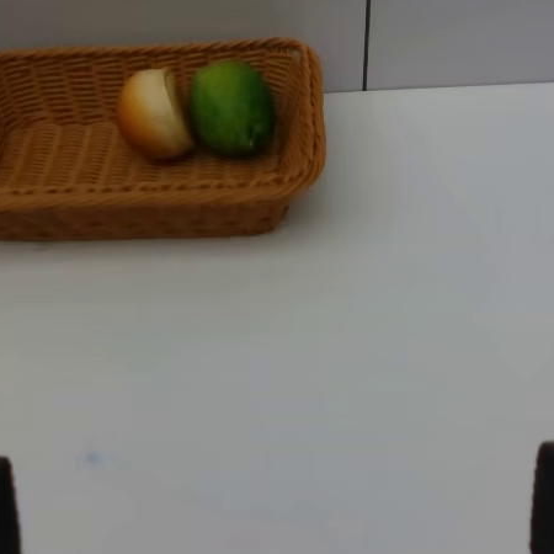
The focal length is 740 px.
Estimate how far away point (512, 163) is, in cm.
54.6
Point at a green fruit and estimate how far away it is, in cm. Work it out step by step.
Location: (232, 101)
Endpoints: (232, 62), (232, 155)
Span in the image = 155 - 62 = 93 px
True span ≈ 6.7 cm
Distance from the camera = focal length · true span / span in the image = 740 · 6.7 / 93 = 53.3 cm
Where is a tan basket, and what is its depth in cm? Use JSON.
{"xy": [21, 154], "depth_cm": 58.5}
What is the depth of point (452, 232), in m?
0.501
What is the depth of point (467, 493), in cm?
37.0
